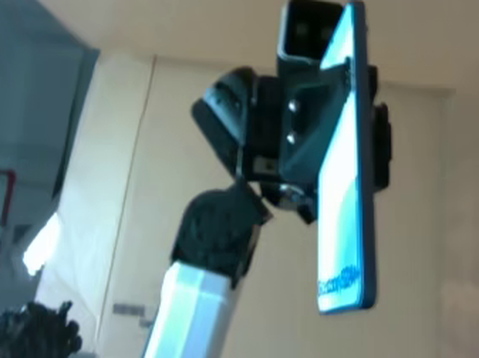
Is the gripper currently to the right of the phone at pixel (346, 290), so that it must move left?
Answer:
nope
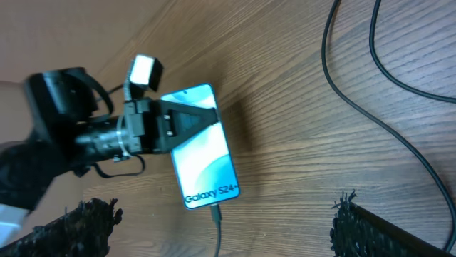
Is the gripper currently to the right of the phone, so that it must move left?
Answer:
yep
